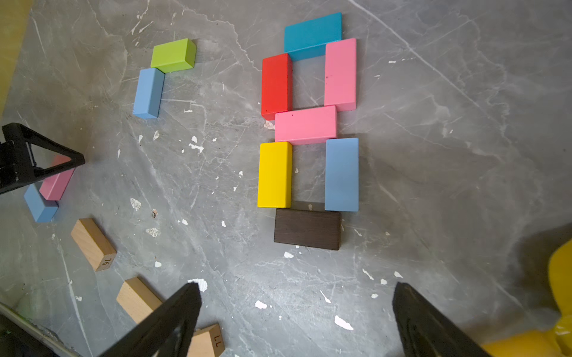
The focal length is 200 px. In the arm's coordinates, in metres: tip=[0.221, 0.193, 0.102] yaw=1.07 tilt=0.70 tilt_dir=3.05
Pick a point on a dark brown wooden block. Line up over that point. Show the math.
Dark brown wooden block: pixel (307, 229)
Going straight down, the gripper lands at: (326, 257)
Offset right in the image ≈ -0.013 m
Offset up in the image ≈ 0.024 m
Image right, in the arm's axes = (cos(yaw), sin(yaw)) = (cos(1.07), sin(1.07)) = (0.480, 0.877)
Image up, in the arm's axes = (-sin(yaw), cos(yaw)) = (-0.877, 0.480)
Move = offset right × image right + offset up × image up = -0.013 × (0.480, 0.877) + 0.024 × (-0.877, 0.480) = (-0.027, 0.000) m
New position = tip + move = (0.221, 0.193) + (-0.027, 0.000) = (0.194, 0.193) m
Length of the move = √((-0.027)² + 0.000²) = 0.027 m
Lined up before the move (within 0.02 m)? 0.027 ≥ 0.02, so no
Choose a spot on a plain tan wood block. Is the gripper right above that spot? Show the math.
Plain tan wood block: pixel (93, 242)
Going straight down, the gripper lands at: (326, 257)
Offset right in the image ≈ -0.294 m
Offset up in the image ≈ 0.001 m
Image right, in the arm's axes = (cos(yaw), sin(yaw)) = (cos(1.07), sin(1.07)) = (0.480, 0.877)
Image up, in the arm's axes = (-sin(yaw), cos(yaw)) = (-0.877, 0.480)
Move = offset right × image right + offset up × image up = -0.294 × (0.480, 0.877) + 0.001 × (-0.877, 0.480) = (-0.142, -0.257) m
New position = tip + move = (0.221, 0.193) + (-0.142, -0.257) = (0.079, -0.064) m
Length of the move = √((-0.142)² + (-0.257)²) = 0.294 m
Lined up (within 0.02 m)? 0.294 ≥ 0.02, so no
